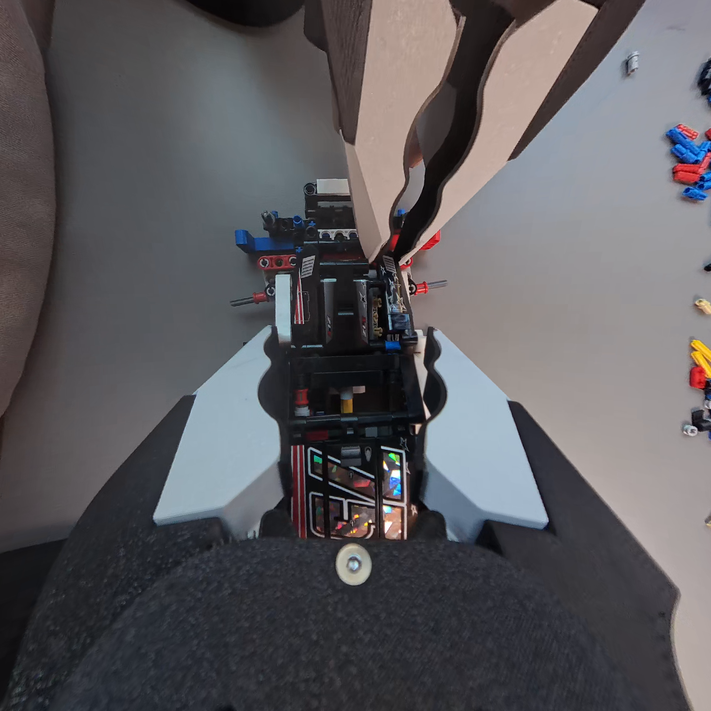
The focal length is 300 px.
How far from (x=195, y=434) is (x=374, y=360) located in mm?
91

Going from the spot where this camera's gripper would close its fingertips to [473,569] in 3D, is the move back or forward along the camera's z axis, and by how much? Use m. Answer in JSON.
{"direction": "back", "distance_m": 0.104}

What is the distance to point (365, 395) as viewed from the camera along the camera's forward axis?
0.553ft

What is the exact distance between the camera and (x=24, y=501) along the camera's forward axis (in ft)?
0.645

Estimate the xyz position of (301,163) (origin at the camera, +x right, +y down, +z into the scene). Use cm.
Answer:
(-3.4, -12.1, 18.9)

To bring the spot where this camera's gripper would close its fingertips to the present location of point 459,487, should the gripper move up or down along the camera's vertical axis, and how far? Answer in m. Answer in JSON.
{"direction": "down", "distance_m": 0.043}

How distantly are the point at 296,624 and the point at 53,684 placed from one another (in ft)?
0.110

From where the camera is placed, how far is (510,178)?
0.651 ft

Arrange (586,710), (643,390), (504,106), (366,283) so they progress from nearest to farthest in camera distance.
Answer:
(586,710) < (504,106) < (366,283) < (643,390)

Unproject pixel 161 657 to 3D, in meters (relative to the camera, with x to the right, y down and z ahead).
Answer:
(-0.026, 0.041, 0.040)

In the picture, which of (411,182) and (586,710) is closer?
(586,710)

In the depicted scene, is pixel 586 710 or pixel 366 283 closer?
pixel 586 710

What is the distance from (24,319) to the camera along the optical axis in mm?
169

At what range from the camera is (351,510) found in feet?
0.454

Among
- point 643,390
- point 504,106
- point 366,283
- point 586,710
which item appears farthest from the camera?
point 643,390

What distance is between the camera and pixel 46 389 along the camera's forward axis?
0.627 ft

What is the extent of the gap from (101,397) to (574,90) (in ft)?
0.921

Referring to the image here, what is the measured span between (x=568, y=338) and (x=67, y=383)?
1.110ft

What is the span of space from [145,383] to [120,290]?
60 millimetres

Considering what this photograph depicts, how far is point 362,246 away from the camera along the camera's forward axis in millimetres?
148

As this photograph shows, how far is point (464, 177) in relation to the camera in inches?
4.61

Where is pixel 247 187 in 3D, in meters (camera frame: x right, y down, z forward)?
(-0.068, -0.106, 0.188)

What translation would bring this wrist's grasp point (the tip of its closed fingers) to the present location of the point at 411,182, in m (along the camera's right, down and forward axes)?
(0.036, -0.099, 0.042)

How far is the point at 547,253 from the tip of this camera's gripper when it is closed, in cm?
15.2

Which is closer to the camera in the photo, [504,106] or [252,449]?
[252,449]

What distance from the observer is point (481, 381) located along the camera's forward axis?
97mm

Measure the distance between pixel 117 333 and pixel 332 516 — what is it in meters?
0.175
